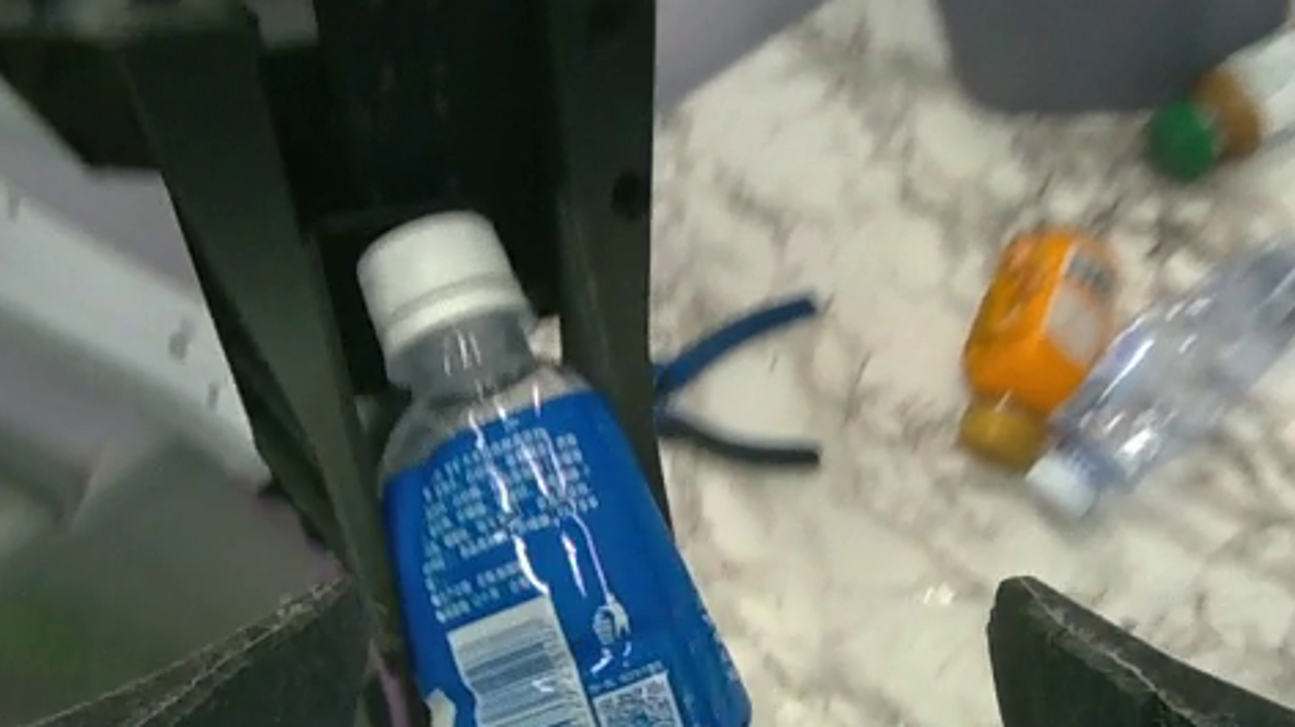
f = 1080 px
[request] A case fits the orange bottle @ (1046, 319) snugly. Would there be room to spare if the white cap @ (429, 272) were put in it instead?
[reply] yes
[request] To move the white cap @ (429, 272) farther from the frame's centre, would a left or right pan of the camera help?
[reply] right
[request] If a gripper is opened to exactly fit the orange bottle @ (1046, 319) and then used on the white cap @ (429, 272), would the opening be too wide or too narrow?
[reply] too wide
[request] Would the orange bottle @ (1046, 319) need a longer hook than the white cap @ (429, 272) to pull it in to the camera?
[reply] yes
